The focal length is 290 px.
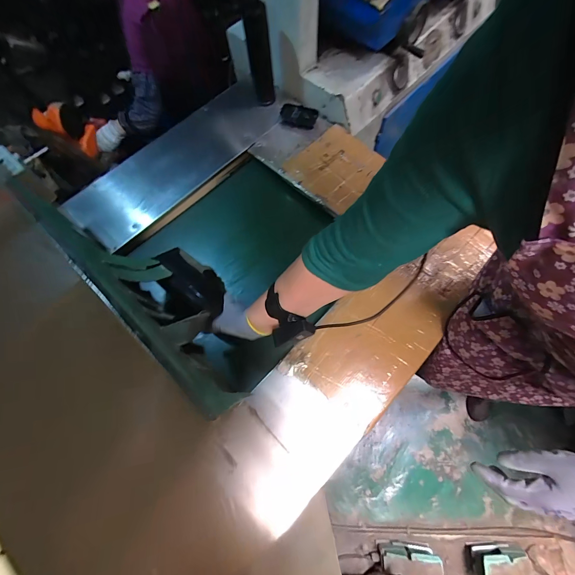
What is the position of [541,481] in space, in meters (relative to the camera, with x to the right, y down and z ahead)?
(0.308, 0.235, 0.329)

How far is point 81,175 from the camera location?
5.321 feet

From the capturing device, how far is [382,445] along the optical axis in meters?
1.24

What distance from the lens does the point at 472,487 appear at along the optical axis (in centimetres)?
115.8

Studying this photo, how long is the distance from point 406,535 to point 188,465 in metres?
1.09

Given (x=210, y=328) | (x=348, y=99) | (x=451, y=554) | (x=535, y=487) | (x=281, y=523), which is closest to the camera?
(x=535, y=487)

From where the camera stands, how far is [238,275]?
0.79 meters

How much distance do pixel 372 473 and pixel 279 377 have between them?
892mm

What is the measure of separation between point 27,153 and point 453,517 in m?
2.38

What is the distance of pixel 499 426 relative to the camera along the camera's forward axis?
3.995ft

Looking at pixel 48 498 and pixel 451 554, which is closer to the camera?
pixel 48 498

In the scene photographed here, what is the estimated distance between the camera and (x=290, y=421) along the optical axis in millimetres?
608

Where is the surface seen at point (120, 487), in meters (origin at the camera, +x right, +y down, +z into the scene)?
(-0.257, 0.311, 0.452)

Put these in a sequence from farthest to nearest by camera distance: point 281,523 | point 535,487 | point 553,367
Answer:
point 281,523, point 553,367, point 535,487

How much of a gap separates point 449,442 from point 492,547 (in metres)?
0.37

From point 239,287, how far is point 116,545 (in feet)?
1.72

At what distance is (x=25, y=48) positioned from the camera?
129.2 centimetres

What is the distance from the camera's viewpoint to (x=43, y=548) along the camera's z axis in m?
0.37

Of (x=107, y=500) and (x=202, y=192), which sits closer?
(x=107, y=500)

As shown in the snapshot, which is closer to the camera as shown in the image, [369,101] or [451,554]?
[369,101]

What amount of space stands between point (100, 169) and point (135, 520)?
5.586 feet

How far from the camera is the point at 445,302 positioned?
674 mm

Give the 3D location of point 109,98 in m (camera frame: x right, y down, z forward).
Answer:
(-1.269, -1.353, 2.201)
